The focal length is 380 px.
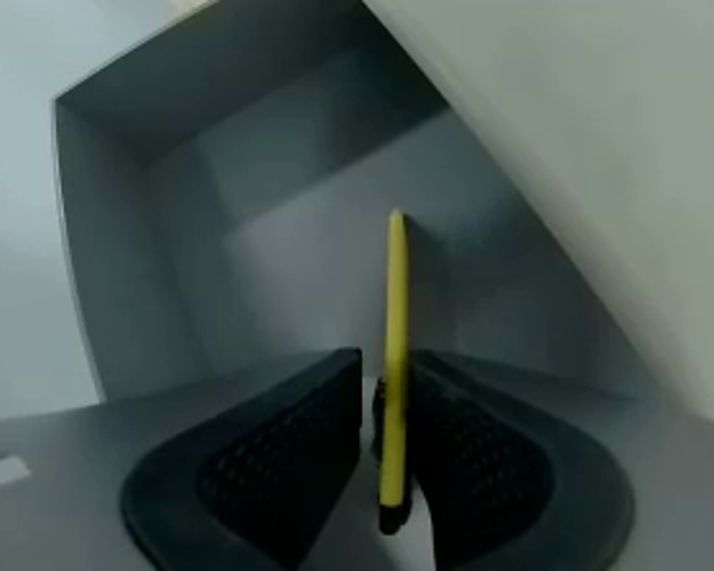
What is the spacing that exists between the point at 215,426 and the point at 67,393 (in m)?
0.12

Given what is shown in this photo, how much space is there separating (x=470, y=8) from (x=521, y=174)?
47mm

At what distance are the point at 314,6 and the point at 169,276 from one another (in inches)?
4.52

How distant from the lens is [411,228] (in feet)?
0.45

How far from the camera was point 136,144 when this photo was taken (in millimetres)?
138

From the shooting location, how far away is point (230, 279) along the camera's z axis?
0.472ft

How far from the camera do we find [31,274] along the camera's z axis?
16.1 cm

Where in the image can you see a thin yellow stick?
(396, 289)

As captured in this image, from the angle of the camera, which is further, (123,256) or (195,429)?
(123,256)

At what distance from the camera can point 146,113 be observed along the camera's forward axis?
126mm

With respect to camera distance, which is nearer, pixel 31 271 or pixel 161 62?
pixel 161 62

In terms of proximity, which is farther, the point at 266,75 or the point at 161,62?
the point at 266,75

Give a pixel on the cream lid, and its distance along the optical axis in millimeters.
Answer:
(684, 133), 66 millimeters

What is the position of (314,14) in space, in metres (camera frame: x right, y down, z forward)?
(-0.017, -0.097, 0.116)

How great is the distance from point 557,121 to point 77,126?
150mm

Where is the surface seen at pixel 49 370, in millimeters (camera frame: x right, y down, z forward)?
(-133, 45, 152)

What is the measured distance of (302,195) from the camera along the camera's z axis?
5.72 inches

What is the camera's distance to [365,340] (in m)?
0.13

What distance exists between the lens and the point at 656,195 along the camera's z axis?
0.07 metres

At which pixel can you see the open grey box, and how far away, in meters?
(240, 161), 0.149 meters
